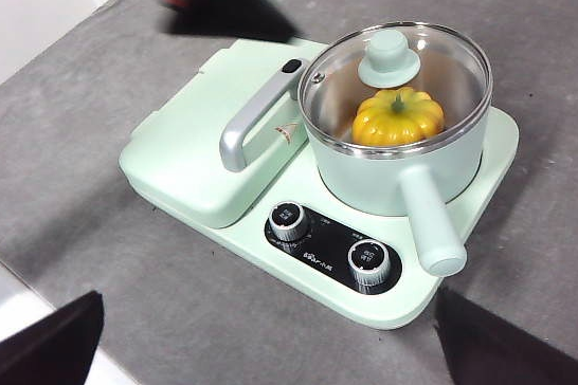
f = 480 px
How far to go forward till I'm level with the pumpkin, in mm?
Answer: 313 mm
Question for the scene: gripper goes 100 mm ahead in its facing direction — is the small steamer still beyond it? (yes/no)
Answer: yes
Is the gripper pointing at the pumpkin tightly enough, meaning within 50 mm? (yes/no)
Answer: no
